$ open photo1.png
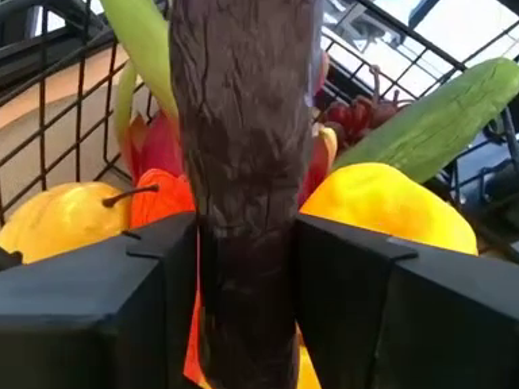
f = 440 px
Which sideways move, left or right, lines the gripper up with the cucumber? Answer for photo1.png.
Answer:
right
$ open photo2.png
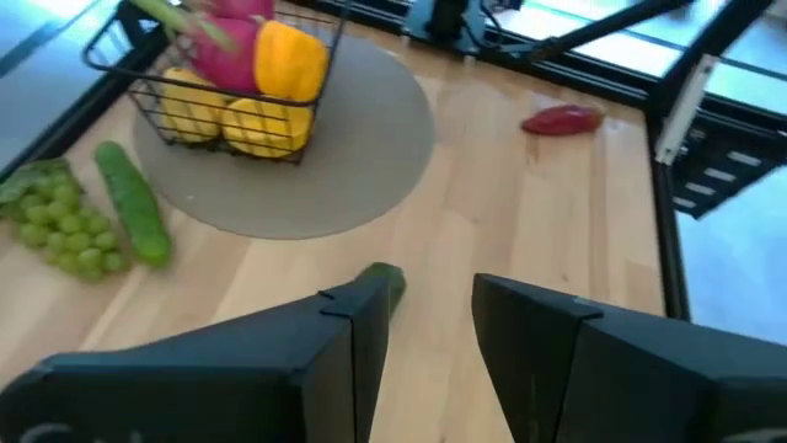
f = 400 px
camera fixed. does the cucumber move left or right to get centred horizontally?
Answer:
right
